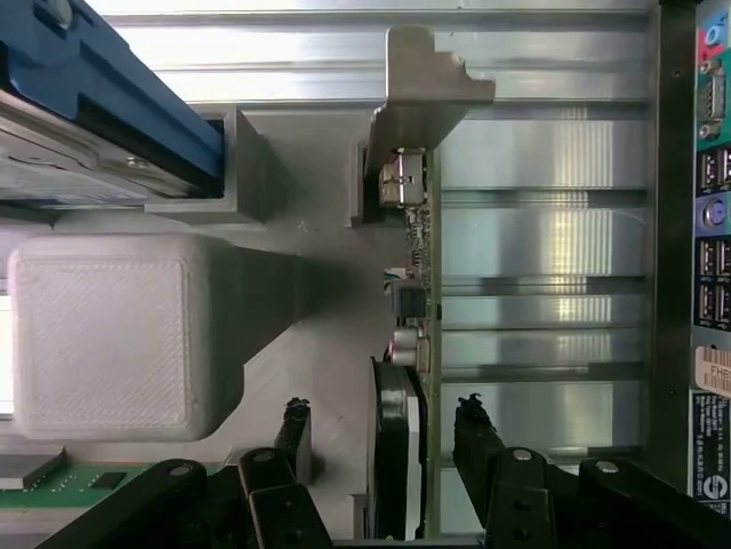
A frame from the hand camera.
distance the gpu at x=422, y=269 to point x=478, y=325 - 3.5 in
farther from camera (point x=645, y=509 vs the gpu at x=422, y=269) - the gpu at x=422, y=269
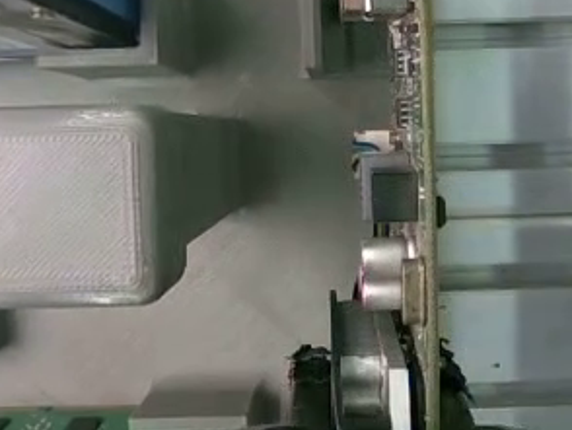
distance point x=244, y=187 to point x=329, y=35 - 2.5 in
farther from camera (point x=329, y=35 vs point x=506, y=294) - point x=506, y=294
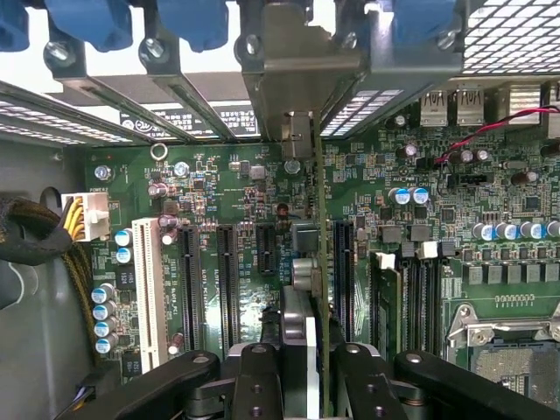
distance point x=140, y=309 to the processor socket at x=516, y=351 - 8.0 in
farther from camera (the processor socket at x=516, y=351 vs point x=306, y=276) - the processor socket at x=516, y=351
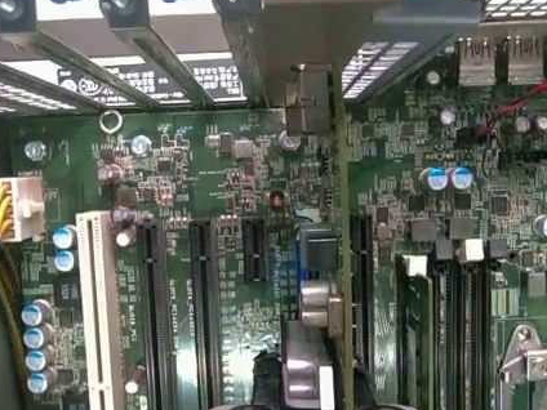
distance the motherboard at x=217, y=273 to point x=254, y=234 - 0.9 in
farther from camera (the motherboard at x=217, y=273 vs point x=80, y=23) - the motherboard at x=217, y=273
